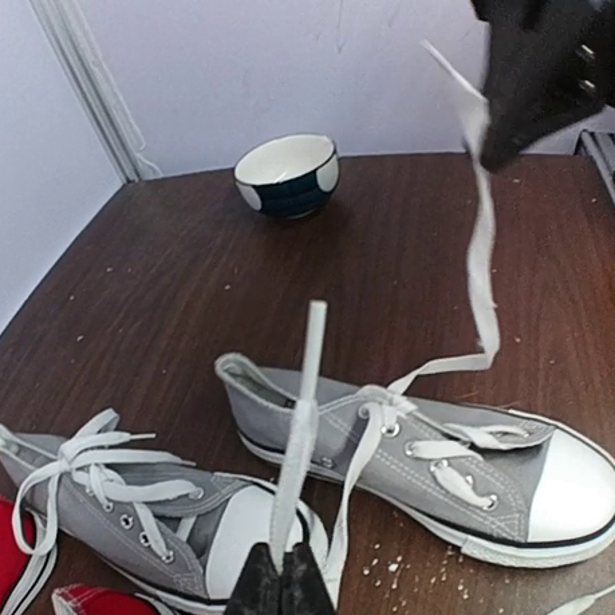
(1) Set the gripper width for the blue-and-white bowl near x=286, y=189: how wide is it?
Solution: About 4.1 inches across.
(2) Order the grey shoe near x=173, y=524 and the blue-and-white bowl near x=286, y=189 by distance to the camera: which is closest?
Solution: Looks like the grey shoe.
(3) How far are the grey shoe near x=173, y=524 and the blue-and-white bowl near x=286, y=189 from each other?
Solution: My estimate is 12.7 inches.
